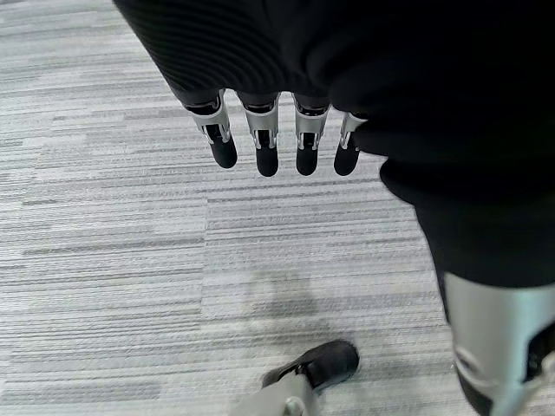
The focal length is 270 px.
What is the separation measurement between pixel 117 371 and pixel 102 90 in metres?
0.766

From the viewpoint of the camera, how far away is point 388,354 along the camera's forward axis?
515mm

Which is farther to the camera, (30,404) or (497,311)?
(30,404)

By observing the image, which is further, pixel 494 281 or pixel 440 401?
pixel 440 401

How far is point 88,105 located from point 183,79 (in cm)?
91.5

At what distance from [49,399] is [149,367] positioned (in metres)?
0.182

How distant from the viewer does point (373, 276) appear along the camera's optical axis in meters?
0.577

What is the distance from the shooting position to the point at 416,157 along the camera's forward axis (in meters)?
0.061

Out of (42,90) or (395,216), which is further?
(42,90)

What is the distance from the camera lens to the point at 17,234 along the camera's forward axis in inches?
24.13

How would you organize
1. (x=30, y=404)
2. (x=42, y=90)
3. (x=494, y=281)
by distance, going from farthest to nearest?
1. (x=42, y=90)
2. (x=30, y=404)
3. (x=494, y=281)

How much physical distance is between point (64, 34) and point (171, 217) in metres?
0.854

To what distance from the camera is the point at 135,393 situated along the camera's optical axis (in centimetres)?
48.8

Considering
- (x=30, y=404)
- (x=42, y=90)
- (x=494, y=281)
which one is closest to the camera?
(x=494, y=281)

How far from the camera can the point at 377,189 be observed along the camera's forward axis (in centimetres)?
66.8

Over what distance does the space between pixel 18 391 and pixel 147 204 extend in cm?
42.4

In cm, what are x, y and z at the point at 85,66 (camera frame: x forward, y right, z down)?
(84.6, -62.2, -49.3)

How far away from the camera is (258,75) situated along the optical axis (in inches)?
3.22

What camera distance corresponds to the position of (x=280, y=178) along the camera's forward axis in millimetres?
678

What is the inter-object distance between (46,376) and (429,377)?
0.712 meters

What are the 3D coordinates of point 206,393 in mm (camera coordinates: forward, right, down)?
(487, -138, 307)

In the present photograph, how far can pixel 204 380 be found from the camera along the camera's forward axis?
19.52 inches

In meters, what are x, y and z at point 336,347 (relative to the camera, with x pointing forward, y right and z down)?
(0.496, 0.096, 0.227)
